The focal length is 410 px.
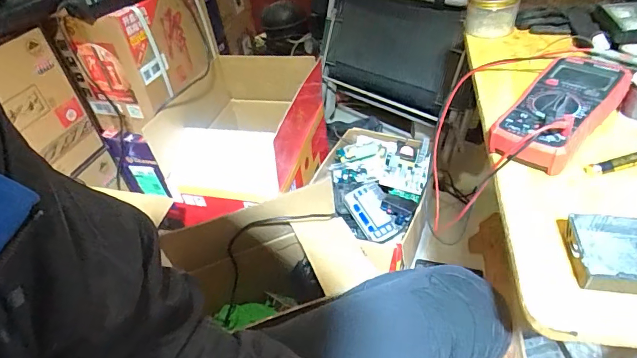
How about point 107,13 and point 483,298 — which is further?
point 107,13

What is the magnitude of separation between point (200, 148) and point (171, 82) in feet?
0.621

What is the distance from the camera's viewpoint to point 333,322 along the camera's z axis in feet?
1.414

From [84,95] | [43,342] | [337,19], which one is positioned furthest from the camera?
[337,19]

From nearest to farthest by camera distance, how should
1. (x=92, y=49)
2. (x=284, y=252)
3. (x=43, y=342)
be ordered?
(x=43, y=342), (x=284, y=252), (x=92, y=49)

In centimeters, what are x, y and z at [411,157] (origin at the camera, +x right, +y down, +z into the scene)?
(22.9, -5.2, 101.0)

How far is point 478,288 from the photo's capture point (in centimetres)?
43.3

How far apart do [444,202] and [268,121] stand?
1.835 feet

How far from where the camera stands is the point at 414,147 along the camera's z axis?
1.039 metres

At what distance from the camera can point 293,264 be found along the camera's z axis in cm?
80.4

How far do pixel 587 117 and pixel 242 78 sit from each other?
0.868 m

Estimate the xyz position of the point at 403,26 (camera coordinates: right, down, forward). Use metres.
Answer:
(0.229, -0.409, 1.109)

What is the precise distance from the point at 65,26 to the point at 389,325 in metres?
0.864

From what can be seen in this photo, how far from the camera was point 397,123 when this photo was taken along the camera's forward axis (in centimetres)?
147.0

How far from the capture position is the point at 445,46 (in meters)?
1.042

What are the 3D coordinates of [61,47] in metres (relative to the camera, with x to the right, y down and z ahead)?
(-0.552, -0.283, 0.887)

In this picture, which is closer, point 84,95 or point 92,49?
point 92,49

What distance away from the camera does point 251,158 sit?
0.901 m

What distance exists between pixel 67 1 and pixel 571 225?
91.4 centimetres

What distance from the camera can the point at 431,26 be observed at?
3.448 ft

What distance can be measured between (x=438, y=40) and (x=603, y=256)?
805 mm

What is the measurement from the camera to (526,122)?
1.527ft
